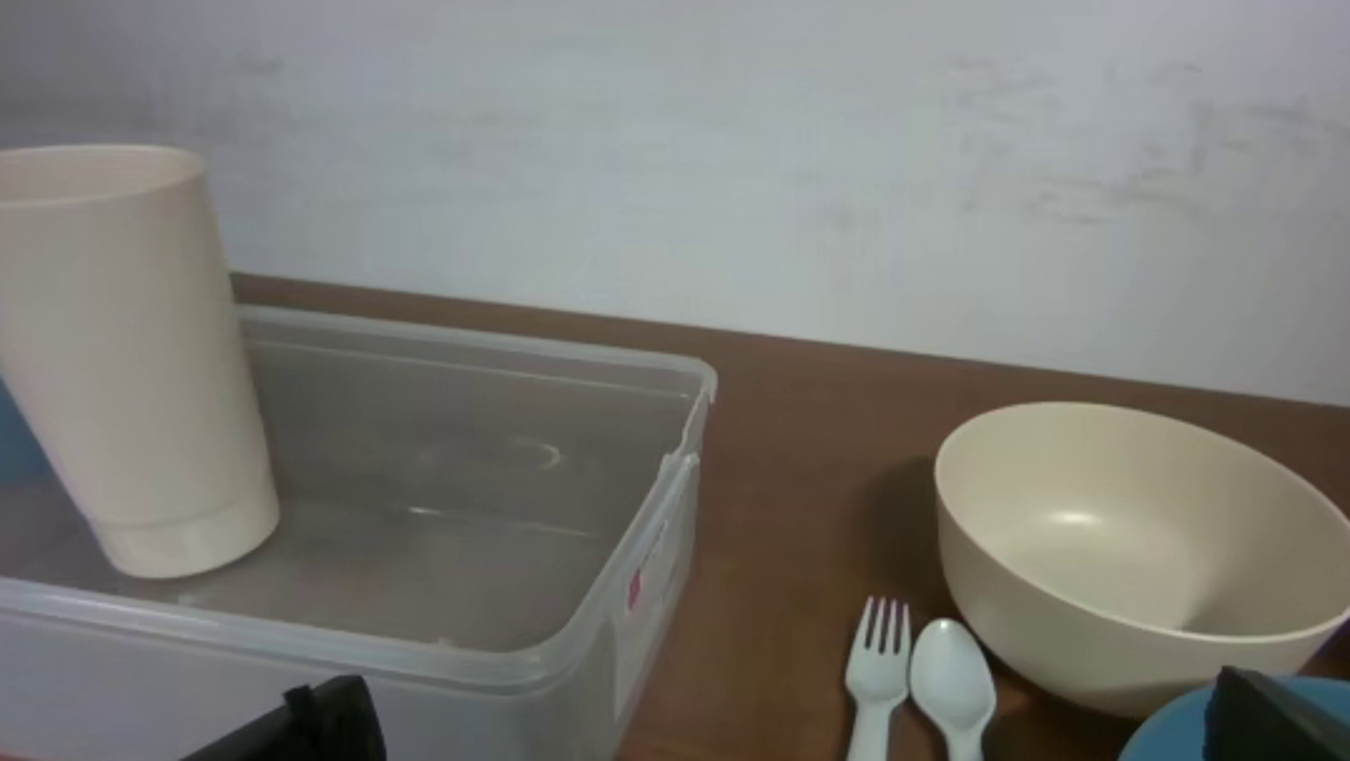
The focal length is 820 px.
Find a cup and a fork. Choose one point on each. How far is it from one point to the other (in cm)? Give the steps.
Cup: at (109, 327), depth ≈ 30.1 cm
Fork: at (876, 661), depth ≈ 33.0 cm
Gap in the image plane ≈ 31.9 cm
Depth gap = 33.0 − 30.1 = 2.9 cm
Total distance = √(gap in the image plane² + depth gap²) = √(31.9² + 2.9²) = 32.0 cm
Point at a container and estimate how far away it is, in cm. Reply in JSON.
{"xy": [465, 573], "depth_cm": 37.4}
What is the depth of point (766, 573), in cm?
38.7
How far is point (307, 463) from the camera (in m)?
0.412
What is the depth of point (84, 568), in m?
0.364
